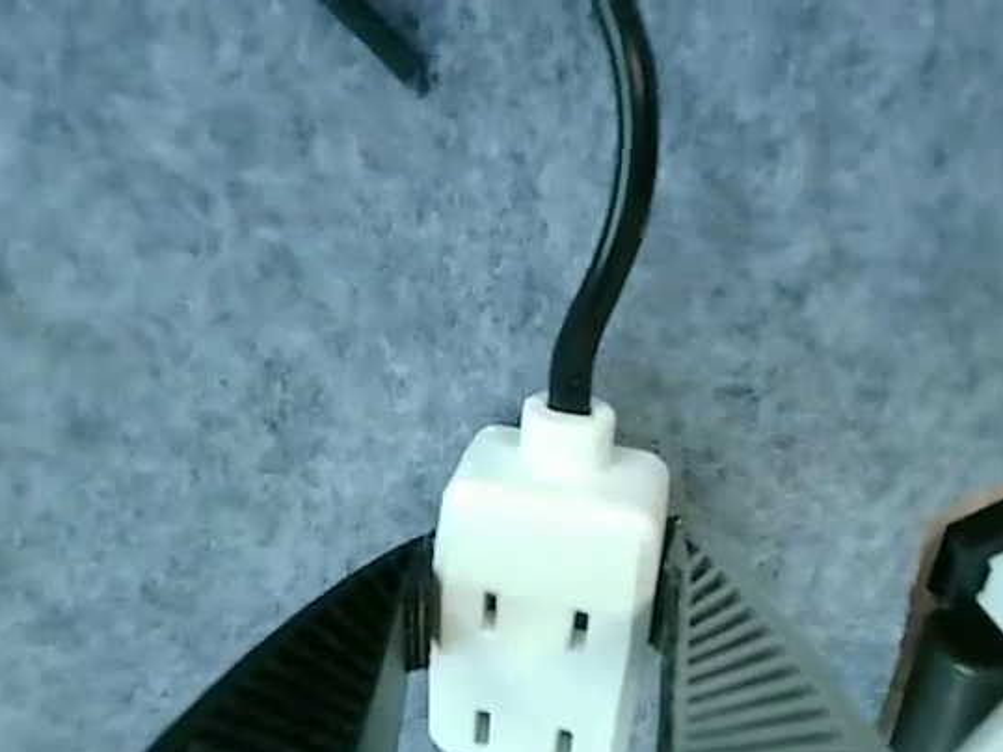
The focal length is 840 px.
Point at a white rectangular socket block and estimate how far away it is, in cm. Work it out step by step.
Pixel: (553, 512)
Edge pixels: (434, 569), (653, 605)
Size in pixels = sqrt((653 - 434)**2 + (605 - 569)**2) = 222 px
Actual size ~ 3.3 cm
Depth = focal length * actual size / size in pixels = 840 * 3.3 / 222 = 12.5 cm
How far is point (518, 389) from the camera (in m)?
0.12
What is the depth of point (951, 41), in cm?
10.3
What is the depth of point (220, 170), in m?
0.11
